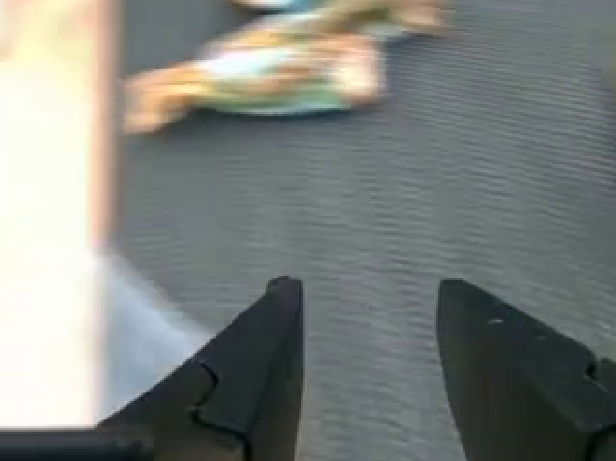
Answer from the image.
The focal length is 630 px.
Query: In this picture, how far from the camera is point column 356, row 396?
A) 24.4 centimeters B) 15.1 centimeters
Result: A
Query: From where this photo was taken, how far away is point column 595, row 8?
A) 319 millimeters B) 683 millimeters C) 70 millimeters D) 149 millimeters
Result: A
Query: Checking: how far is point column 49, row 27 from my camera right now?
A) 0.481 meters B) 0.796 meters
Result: A
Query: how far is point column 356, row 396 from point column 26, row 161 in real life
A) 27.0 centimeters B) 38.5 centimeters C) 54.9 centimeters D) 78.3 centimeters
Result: A
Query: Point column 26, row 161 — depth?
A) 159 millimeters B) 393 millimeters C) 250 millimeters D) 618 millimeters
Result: B
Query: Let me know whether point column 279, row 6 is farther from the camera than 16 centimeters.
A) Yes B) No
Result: A
